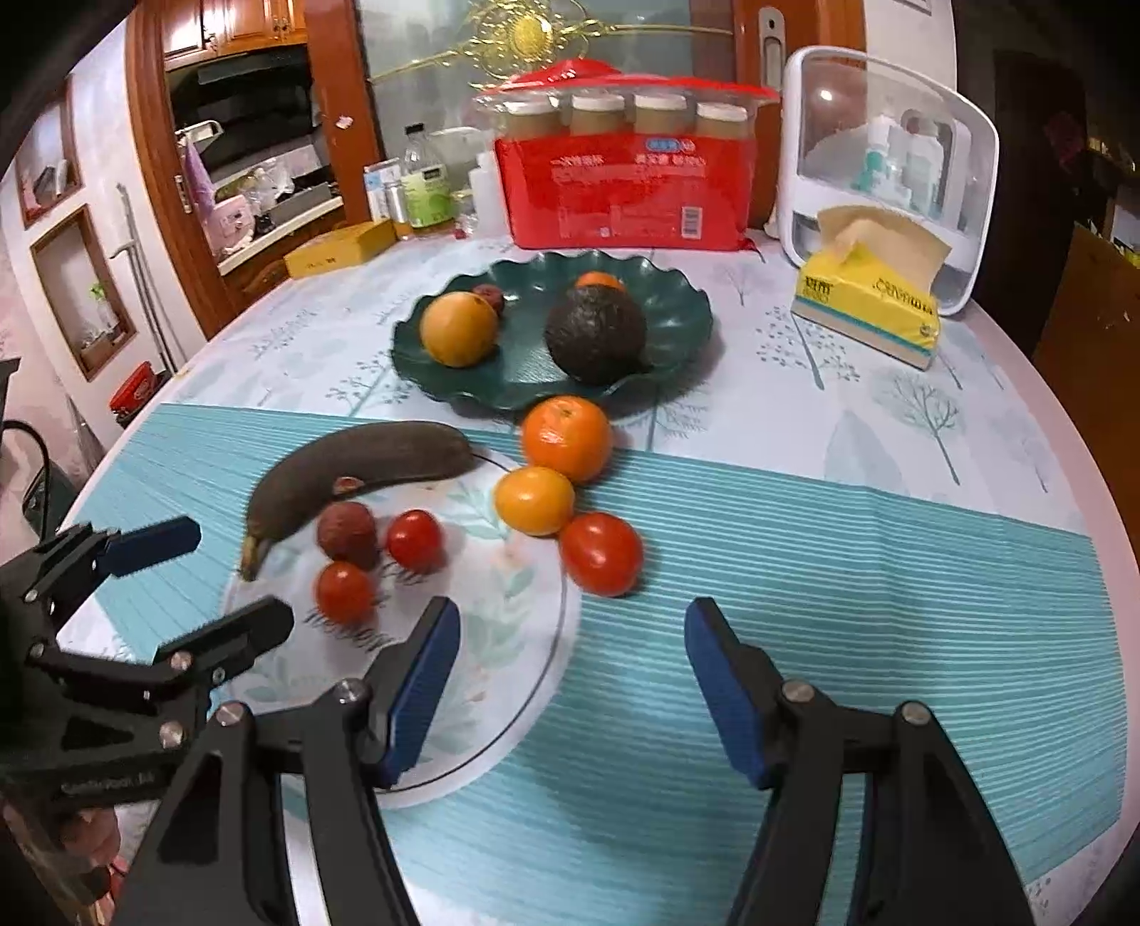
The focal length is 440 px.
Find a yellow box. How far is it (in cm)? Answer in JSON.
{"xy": [350, 246], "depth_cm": 52.2}
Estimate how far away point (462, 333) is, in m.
0.270
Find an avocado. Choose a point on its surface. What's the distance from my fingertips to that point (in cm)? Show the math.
Where the fingertips would meet: at (575, 610), depth ≈ 12.9 cm
Avocado: at (596, 333), depth ≈ 23.1 cm
Ahead = object depth - fingertip depth = 23.1 - 12.9 = 10.2 cm
Right of the fingertips ≈ 1.2 cm
Down from the fingertips ≈ -12.4 cm
Distance = √(ahead² + right² + down²) = √(10.2² + 1.2² + (-12.4)²) = 16.1 cm
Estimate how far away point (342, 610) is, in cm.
16.4
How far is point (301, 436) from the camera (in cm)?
27.3
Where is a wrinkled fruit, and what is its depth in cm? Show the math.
Location: (532, 496)
Opposite edges: (494, 496), (573, 505)
Size in pixels = √((573 - 494)² + (505 - 496)²) = 80 px
Actual size ≈ 3.6 cm
Depth = focal length · actual size / size in pixels = 440 · 3.6 / 80 = 19.8 cm
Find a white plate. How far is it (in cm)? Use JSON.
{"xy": [516, 599], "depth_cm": 18.3}
